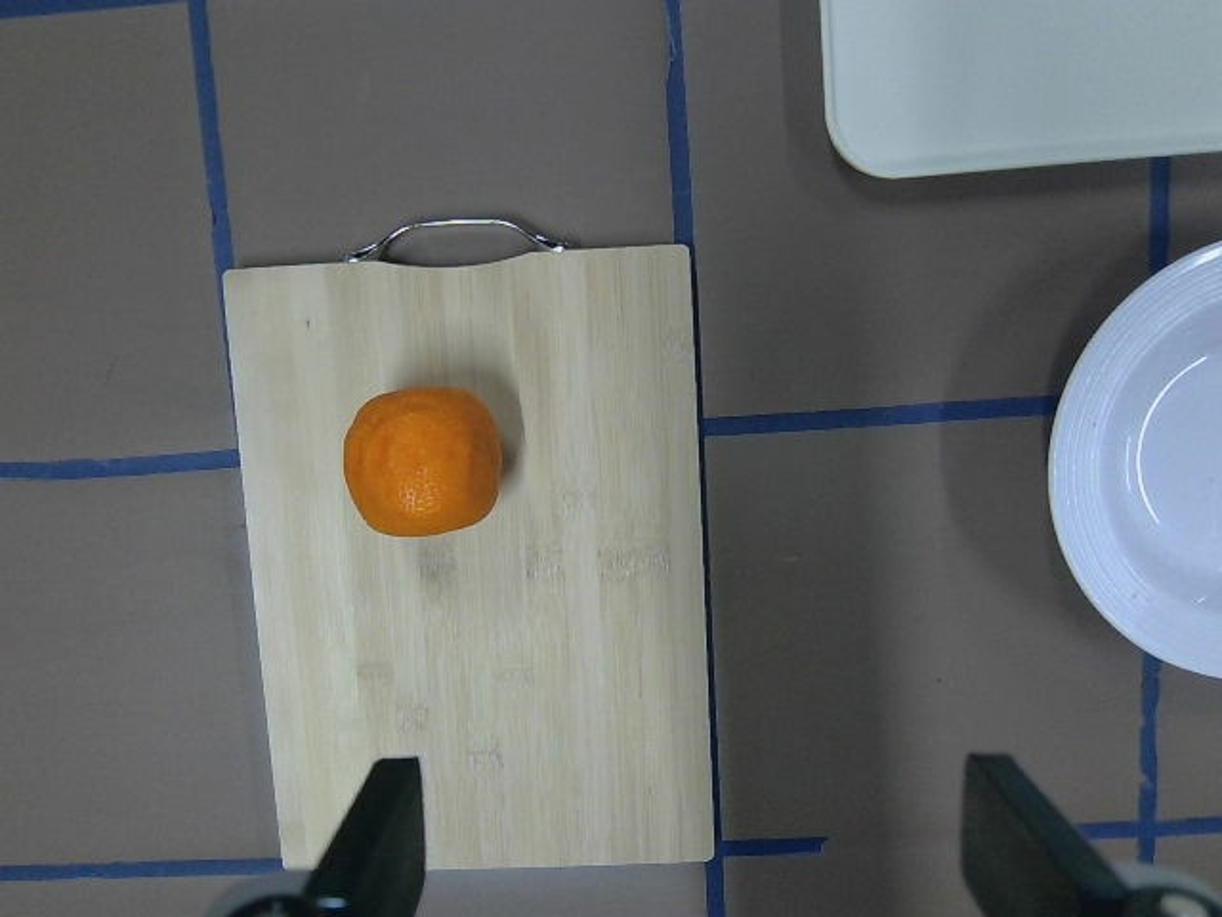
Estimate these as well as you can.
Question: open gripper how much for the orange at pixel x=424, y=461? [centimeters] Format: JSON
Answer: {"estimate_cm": 7.2}

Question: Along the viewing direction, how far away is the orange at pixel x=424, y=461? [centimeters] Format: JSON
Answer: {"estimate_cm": 39.3}

